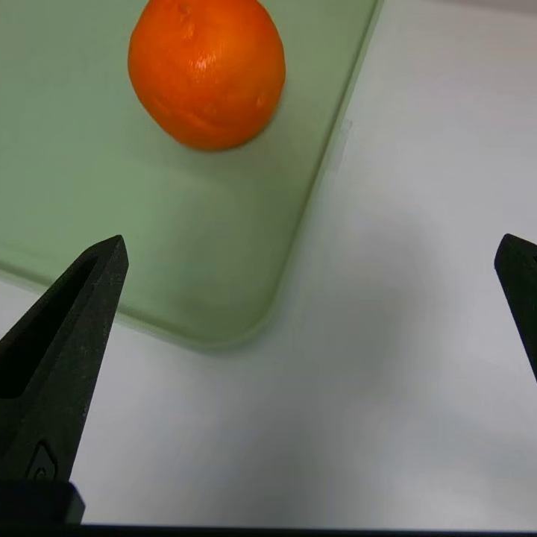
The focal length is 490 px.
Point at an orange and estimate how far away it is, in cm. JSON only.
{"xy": [206, 71], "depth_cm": 20.1}
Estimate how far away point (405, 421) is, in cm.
22.1
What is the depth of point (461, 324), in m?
0.227
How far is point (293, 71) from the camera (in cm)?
27.0
